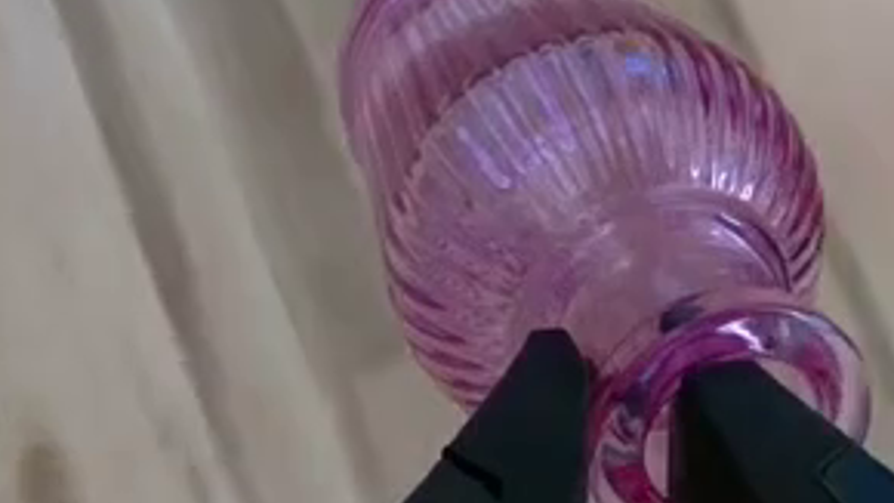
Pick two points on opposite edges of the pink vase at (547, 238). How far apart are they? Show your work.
True span ≈ 5.6 cm
Endpoints: (404, 321), (782, 105)
Span in the image = √((782 − 404)² + (321 − 105)²) = 435 px
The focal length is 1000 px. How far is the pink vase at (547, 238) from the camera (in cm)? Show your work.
Depth = focal length × true span / span in the image = 1000 × 5.6 / 435 = 12.9 cm
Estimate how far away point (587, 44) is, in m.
0.126
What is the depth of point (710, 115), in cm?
12.3
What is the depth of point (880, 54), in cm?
25.9
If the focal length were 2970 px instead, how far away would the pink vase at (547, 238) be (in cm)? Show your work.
Depth = focal length × true span / span in the image = 2970 × 5.6 / 435 = 38.2 cm
